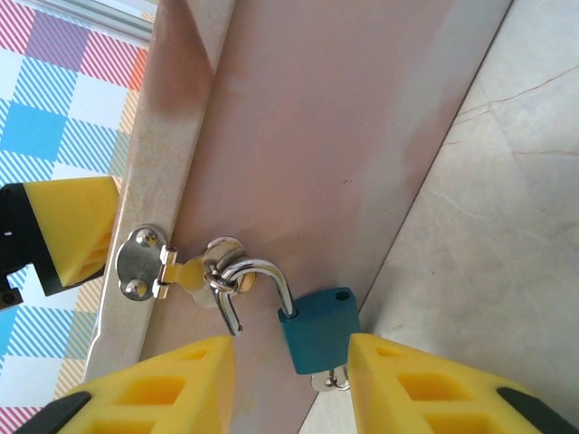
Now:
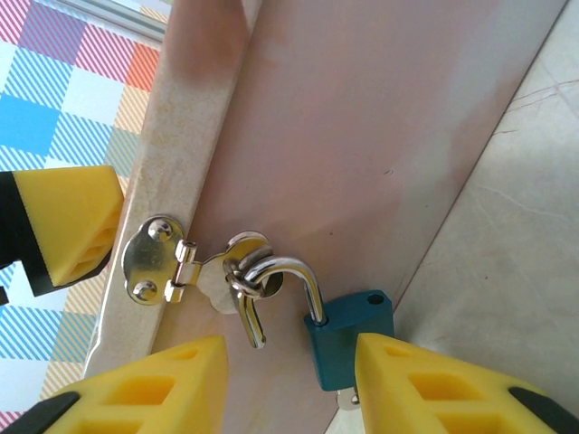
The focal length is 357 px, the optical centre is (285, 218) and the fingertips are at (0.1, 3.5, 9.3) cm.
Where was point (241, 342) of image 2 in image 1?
[221, 332]
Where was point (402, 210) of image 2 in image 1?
[362, 214]
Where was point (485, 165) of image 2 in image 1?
[435, 173]
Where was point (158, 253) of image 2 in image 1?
[146, 257]
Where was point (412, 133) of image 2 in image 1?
[367, 146]
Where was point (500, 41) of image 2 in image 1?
[441, 63]
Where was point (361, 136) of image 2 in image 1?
[320, 150]
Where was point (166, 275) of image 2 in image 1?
[153, 275]
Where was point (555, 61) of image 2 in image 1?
[489, 81]
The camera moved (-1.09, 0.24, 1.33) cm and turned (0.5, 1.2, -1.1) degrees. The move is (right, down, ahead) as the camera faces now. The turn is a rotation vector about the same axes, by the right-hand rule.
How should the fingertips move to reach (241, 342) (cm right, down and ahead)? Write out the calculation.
Match in image 1: (221, 332)
Lens distortion: small
Corrected for the turn = (221, 332) rotated by (-0.5, -1.2, 1.1) degrees = (211, 335)
Shift in x = 211 − 241 = -30 px
Pixels from centre = 211 − 285 = -74 px
Depth = (focal length × move right − pixels from centre × move ahead) ÷ shift = (357 × (-1.09) − (-74) × 1.33) ÷ (-30) = (-389.13 − (-98.42)) ÷ (-30) = -290.71 ÷ (-30) = 9.7 cm
Right of the camera = (x − centre x) × depth ÷ focal length = (241 − 285) × 9.7 ÷ 357 = -1.2 cm
Down from the camera = (y − centre y) × depth ÷ focal length = (342 − 218) × 9.7 ÷ 357 = 3.4 cm
From the fingertips = (right, down, depth) − fingertips = (-1.2, 3.4, 9.7) − (0.1, 3.5, 9.3) = (-1.3, -0.1, 0.4) cm
Between the fingers? yes
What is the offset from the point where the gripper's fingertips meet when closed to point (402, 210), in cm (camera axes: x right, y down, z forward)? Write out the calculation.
Match in image 1: (362, 214)
Lens distortion: small
Corrected for the turn = (362, 214) rotated by (-0.5, -1.2, 1.1) degrees = (354, 219)
Shift in x = 354 − 402 = -48 px
Pixels from centre = 354 − 285 = 69 px
Depth = (focal length × move right − pixels from centre × move ahead) ÷ shift = (357 × (-1.09) − 69 × 1.33) ÷ (-48) = (-389.13 − 91.77) ÷ (-48) = -480.9 ÷ (-48) = 10.0 cm
Right of the camera = (x − centre x) × depth ÷ focal length = (402 − 285) × 10.0 ÷ 357 = 3.3 cm
Down from the camera = (y − centre y) × depth ÷ focal length = (210 − 218) × 10.0 ÷ 357 = -0.2 cm
From the fingertips = (right, down, depth) − fingertips = (3.3, -0.2, 10.0) − (0.1, 3.5, 9.3) = (3.2, -3.7, 0.7) cm
Between the fingers? no
